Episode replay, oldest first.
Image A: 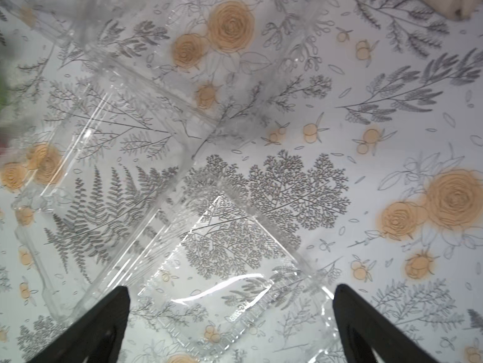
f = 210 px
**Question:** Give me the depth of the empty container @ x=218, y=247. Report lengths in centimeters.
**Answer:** 19.2 cm

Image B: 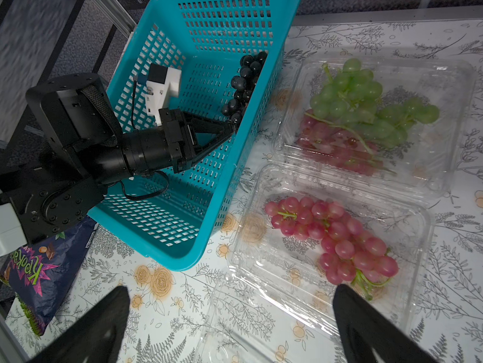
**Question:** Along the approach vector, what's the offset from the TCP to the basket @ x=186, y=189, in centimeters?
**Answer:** 25.4 cm

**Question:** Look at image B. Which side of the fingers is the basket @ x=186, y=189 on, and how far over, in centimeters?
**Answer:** left: 7.6 cm

